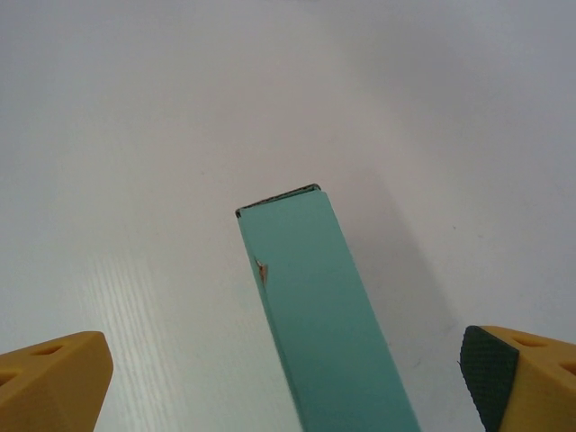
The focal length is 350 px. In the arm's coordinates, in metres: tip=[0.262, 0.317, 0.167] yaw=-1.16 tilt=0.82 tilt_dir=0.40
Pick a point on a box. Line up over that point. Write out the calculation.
Box: pixel (326, 315)
Spot straight below the gripper: (292, 348)
Offset right in the picture ≈ 0.012 m
Offset up in the picture ≈ 0.011 m
Picture right, in the arm's axes = (cos(yaw), sin(yaw)) = (cos(-1.16), sin(-1.16)) = (0.399, -0.917)
Picture up, in the arm's axes = (-sin(yaw), cos(yaw)) = (0.917, 0.399)
Move = offset right × picture right + offset up × picture up = 0.012 × (0.399, -0.917) + 0.011 × (0.917, 0.399) = (0.015, -0.007) m
Goal = tip + move = (0.262, 0.317) + (0.015, -0.007) = (0.277, 0.310) m
Length of the move = √(0.015² + (-0.007)²) = 0.017 m
Lined up before moving (within 0.02 m)? 0.017 < 0.02, so yes
